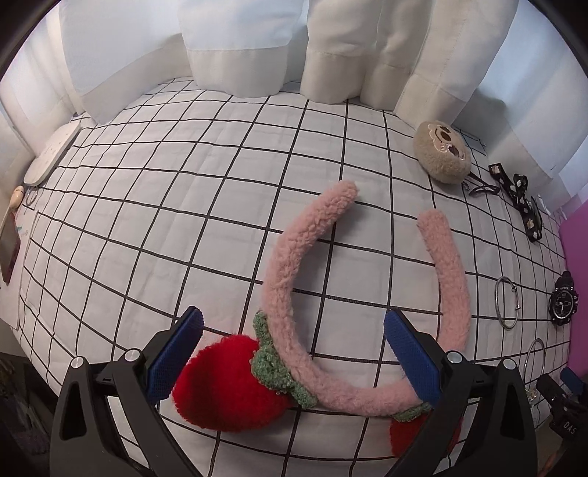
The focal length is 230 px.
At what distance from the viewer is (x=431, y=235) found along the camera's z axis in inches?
5.98

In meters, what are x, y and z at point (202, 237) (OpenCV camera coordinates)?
(-0.065, -0.006, 0.156)

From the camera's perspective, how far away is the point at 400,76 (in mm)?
184

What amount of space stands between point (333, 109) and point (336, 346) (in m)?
0.24

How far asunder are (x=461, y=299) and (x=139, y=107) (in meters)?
0.43

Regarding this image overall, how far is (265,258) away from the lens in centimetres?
15.3

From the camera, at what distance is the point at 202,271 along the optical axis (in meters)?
0.15

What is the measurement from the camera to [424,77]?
16.5cm

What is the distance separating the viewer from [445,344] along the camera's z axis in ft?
0.39

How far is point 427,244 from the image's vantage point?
16.0 cm

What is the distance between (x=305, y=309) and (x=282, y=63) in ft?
0.86

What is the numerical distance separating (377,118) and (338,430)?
1.008ft

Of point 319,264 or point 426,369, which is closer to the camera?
point 426,369

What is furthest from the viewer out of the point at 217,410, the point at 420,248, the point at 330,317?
the point at 420,248

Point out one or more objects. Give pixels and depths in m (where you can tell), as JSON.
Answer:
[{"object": "small mirror", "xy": [11, 250]}, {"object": "pink fuzzy headband", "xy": [290, 279], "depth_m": 0.123}]

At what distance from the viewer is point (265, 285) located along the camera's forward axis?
0.12 m

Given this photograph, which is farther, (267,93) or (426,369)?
(267,93)

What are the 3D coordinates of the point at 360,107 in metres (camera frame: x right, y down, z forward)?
(0.085, -0.172, 0.233)
